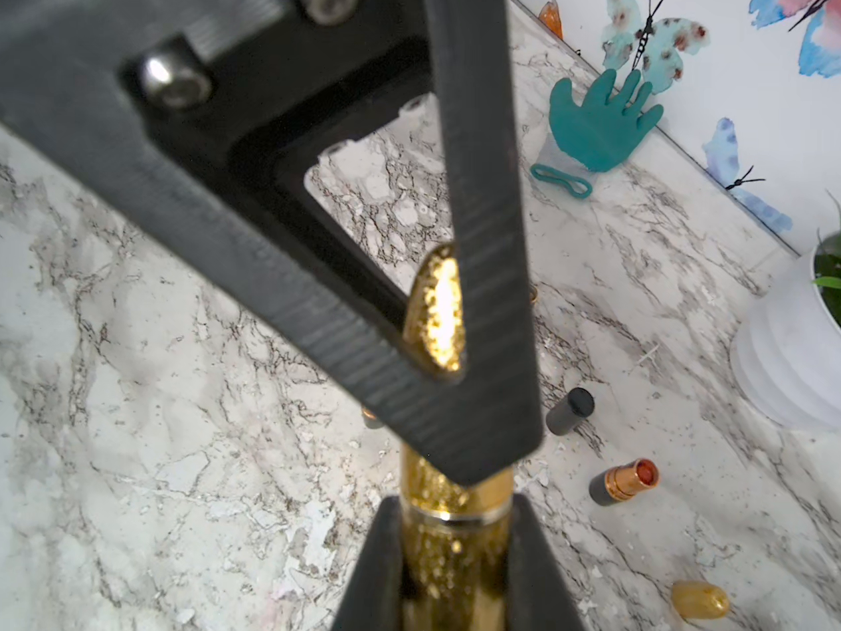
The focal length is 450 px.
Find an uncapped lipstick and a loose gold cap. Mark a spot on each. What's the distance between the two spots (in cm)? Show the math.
Uncapped lipstick: at (623, 483), depth ≈ 28.0 cm
Loose gold cap: at (699, 601), depth ≈ 27.5 cm
Gap across the image ≈ 8.0 cm
Depth gap = 28.0 - 27.5 = 0.5 cm
Distance = √(gap across the image² + depth gap²) = √(8.0² + 0.5²) = 8.0 cm
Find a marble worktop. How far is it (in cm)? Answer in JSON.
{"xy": [145, 427], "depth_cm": 30.2}
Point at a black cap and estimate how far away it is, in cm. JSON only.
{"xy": [570, 411], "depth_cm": 30.8}
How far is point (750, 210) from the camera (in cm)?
53.4
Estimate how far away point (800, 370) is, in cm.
31.8
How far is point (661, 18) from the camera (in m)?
0.539
